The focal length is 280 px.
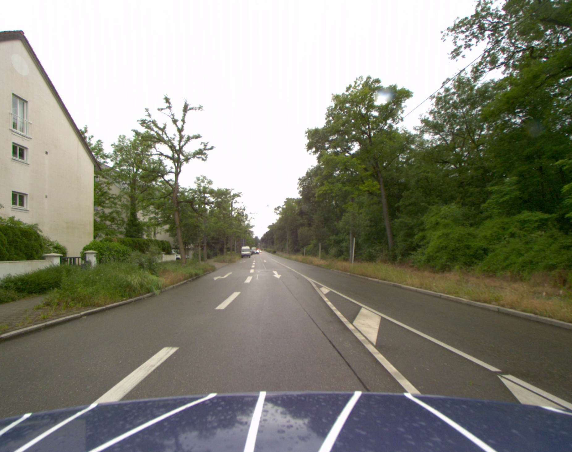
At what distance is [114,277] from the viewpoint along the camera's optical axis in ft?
26.6

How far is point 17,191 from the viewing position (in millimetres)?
14478

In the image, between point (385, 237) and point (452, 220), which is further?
point (385, 237)

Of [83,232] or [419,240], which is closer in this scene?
[83,232]

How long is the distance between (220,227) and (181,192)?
71.0ft

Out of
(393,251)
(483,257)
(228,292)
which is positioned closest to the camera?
(228,292)

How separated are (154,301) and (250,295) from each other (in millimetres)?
3338

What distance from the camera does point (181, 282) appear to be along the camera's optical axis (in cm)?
1265

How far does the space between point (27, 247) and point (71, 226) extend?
9.60 m

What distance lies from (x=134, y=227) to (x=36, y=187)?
1124cm

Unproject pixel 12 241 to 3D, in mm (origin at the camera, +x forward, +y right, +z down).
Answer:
(9415, -9971, 540)

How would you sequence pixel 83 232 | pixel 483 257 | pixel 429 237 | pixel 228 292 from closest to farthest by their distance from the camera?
pixel 228 292 < pixel 483 257 < pixel 83 232 < pixel 429 237

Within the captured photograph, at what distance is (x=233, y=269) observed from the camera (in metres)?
23.3

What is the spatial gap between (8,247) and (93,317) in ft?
19.4

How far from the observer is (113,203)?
1038 inches

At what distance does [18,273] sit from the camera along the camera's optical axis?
363 inches

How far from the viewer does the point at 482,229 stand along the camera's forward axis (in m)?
18.2

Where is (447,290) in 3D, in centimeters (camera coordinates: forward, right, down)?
(1017, 559, 231)

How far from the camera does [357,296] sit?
9.85 metres

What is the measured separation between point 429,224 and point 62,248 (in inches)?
941

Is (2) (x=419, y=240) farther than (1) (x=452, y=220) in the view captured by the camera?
Yes

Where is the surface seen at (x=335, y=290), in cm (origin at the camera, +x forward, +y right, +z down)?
(1166, 197, 267)

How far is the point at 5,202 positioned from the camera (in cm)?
1376
